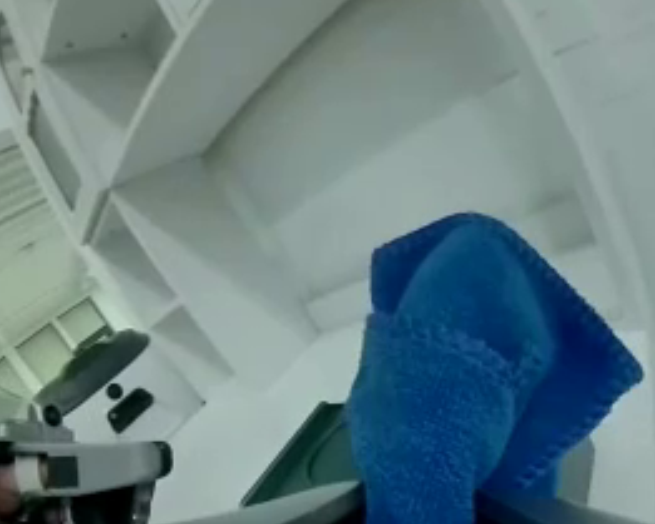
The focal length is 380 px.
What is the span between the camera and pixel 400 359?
87 millimetres

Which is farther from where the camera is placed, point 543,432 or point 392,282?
point 392,282

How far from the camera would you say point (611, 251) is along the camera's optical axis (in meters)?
0.27

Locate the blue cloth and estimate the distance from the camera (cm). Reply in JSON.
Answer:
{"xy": [468, 397], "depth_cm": 7.8}

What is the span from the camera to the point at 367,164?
2.218 feet

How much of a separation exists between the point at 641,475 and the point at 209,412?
3.032ft

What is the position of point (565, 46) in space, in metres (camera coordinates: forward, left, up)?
(0.404, -0.296, 0.298)

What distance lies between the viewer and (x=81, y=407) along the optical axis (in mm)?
1117

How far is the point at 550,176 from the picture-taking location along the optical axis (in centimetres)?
48.8

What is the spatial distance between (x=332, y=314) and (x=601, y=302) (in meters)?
0.61

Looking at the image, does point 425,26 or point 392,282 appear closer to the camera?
point 392,282

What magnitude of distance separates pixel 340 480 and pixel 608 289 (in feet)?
1.10

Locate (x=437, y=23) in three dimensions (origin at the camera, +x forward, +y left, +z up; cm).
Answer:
(49.4, -14.3, 35.2)

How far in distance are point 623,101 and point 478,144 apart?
8.66 inches

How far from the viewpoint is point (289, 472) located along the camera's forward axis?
0.31 m

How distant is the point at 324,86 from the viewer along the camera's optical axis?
653mm

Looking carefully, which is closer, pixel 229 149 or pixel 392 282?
pixel 392 282

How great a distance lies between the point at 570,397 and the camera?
8.3cm
